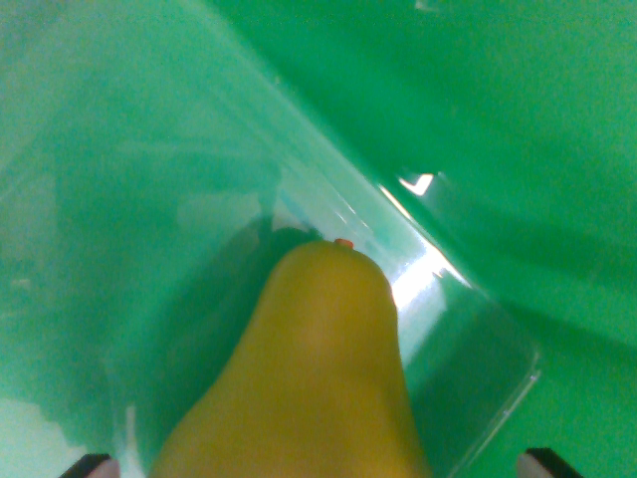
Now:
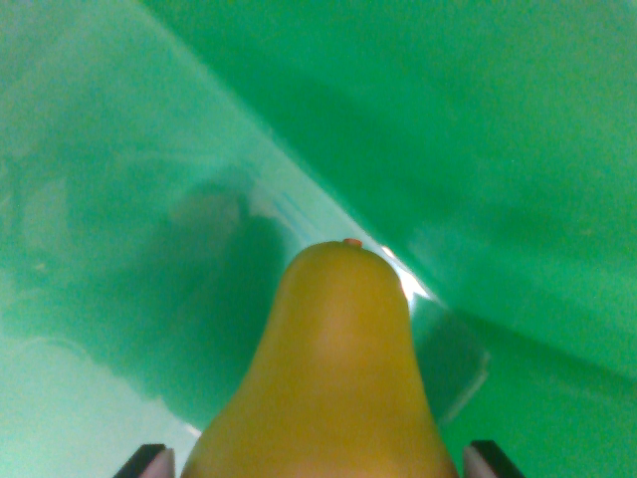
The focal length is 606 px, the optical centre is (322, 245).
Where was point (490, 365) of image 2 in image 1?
[541, 366]
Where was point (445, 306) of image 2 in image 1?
[487, 295]
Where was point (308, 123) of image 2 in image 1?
[328, 63]
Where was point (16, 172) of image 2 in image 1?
out of view
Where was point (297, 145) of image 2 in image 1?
[312, 97]
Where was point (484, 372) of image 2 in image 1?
[533, 375]
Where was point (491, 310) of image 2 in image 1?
[548, 299]
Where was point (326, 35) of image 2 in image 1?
out of view
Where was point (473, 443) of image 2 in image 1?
on the gripper
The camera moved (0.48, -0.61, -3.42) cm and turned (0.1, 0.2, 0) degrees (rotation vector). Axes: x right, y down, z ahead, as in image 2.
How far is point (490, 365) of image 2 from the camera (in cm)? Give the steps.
In image 1: (541, 366)
Lens distortion: small
Corrected for the turn = (541, 366) rotated by (-0.1, -0.2, 0) degrees = (539, 367)
Shift in x = 539 - 490 = 49 px
Pixels from centre = 539 - 322 = 217 px
Depth = (focal length * move right - pixels from centre * move ahead) / shift = (606 * 0.48 - 217 * (-3.42)) / 49 = (290.88 - (-742.14)) / 49 = 1033.02 / 49 = 21.1 cm
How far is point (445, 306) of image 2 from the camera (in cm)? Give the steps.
In image 1: (487, 295)
Lens distortion: small
Corrected for the turn = (487, 295) rotated by (-0.1, -0.2, 0) degrees = (485, 296)
Shift in x = 485 - 445 = 40 px
Pixels from centre = 485 - 322 = 163 px
Depth = (focal length * move right - pixels from centre * move ahead) / shift = (606 * 0.48 - 163 * (-3.42)) / 40 = (290.88 - (-557.46)) / 40 = 848.34 / 40 = 21.2 cm
